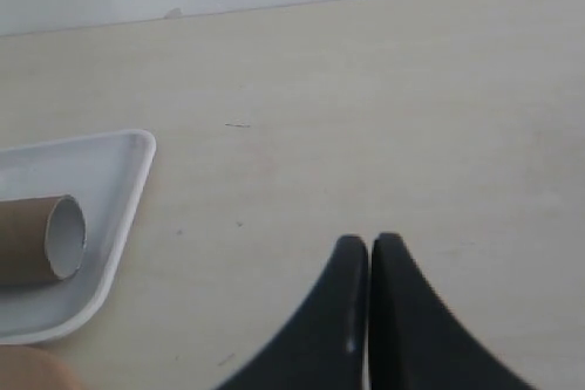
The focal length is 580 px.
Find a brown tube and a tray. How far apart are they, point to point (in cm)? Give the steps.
Brown tube: at (42, 231), depth: about 32.6 cm
Tray: at (100, 169), depth: about 44.4 cm
Gap in the image plane: about 3.4 cm
Depth gap = 44.4 - 32.6 = 11.8 cm
Distance = sqrt(gap in the image plane^2 + depth gap^2) = sqrt(3.4^2 + 11.8^2) = 12.3 cm
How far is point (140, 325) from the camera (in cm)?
32.5
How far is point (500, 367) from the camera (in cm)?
7.3
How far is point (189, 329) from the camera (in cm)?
31.9
